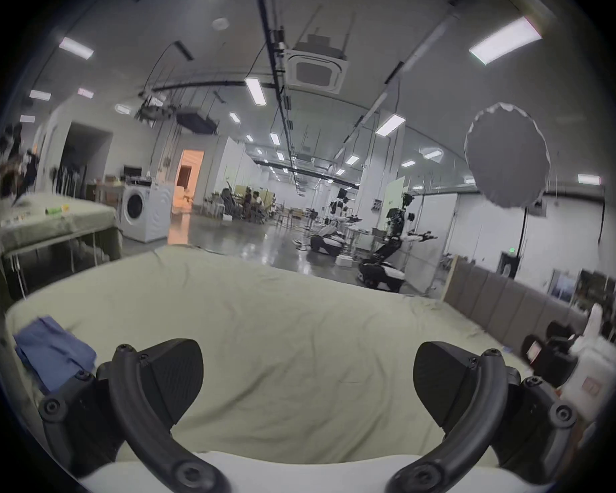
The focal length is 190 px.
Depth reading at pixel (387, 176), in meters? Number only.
6.02

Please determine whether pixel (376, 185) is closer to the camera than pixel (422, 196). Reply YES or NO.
NO

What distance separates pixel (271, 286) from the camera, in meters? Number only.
0.84

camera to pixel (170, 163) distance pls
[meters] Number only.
5.90

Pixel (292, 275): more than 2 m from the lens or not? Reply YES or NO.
NO

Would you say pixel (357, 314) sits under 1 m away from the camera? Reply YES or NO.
YES

